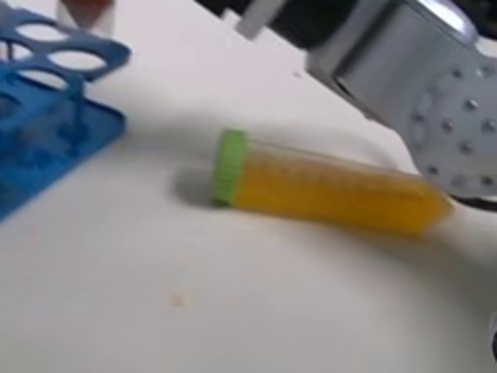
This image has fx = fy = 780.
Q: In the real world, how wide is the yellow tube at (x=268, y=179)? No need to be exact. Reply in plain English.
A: roughly 3 cm
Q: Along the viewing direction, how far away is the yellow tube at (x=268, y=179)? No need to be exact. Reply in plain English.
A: The camera is 36 cm from the yellow tube at (x=268, y=179).
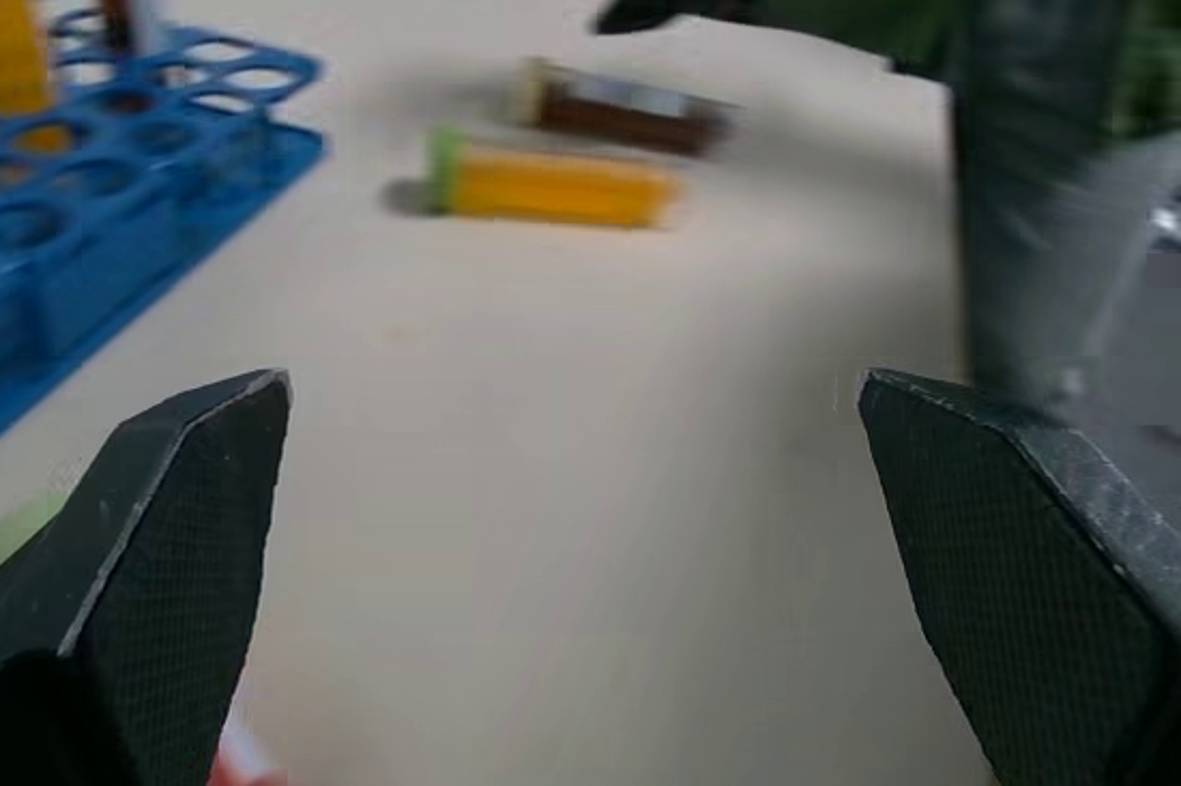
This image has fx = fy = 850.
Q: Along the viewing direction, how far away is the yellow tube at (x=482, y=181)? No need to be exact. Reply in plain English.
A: The camera is 36 cm from the yellow tube at (x=482, y=181).
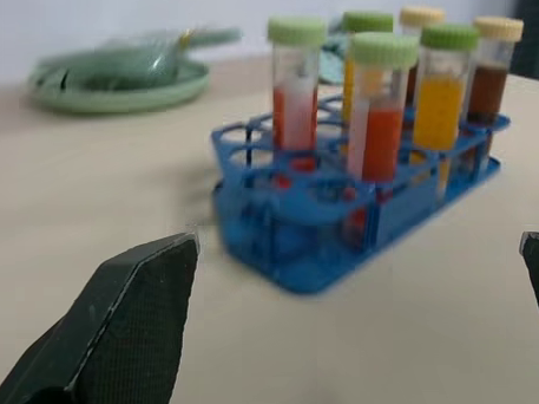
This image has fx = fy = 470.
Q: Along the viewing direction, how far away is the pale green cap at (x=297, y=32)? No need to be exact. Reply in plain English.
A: The camera is 26 cm from the pale green cap at (x=297, y=32).
